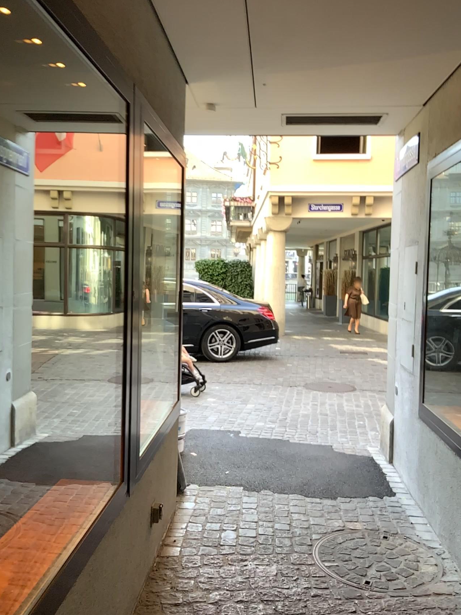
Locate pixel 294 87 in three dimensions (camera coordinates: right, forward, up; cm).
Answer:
(38, 349, 133)

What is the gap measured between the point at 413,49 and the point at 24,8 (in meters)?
2.03

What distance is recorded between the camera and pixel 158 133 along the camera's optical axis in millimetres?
2806

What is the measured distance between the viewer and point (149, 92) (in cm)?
258

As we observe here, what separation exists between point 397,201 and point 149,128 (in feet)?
8.16

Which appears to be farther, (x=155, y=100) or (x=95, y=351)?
(x=155, y=100)

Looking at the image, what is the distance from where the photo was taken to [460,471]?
2961mm

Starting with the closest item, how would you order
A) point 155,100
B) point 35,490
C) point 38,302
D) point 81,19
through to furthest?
1. point 81,19
2. point 35,490
3. point 38,302
4. point 155,100

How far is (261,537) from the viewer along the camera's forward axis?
329 cm

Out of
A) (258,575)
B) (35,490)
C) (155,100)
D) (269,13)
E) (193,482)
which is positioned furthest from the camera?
(193,482)

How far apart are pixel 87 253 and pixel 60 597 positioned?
3.89 ft

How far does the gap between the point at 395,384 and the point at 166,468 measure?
1925 mm

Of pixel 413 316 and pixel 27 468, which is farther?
pixel 413 316

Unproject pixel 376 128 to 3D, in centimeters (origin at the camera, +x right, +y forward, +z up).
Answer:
(113, 448, 139)

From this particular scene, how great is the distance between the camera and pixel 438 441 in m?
3.25

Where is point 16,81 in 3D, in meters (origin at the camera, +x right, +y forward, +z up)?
(-0.69, 1.86, 0.73)

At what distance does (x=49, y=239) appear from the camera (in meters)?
2.27

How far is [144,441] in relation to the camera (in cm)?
300

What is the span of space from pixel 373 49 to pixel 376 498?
2758 mm

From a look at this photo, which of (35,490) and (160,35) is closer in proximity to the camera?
(35,490)

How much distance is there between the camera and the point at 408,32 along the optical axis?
2661mm

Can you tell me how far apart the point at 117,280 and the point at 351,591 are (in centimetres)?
182

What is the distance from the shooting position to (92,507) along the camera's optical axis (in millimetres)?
2011
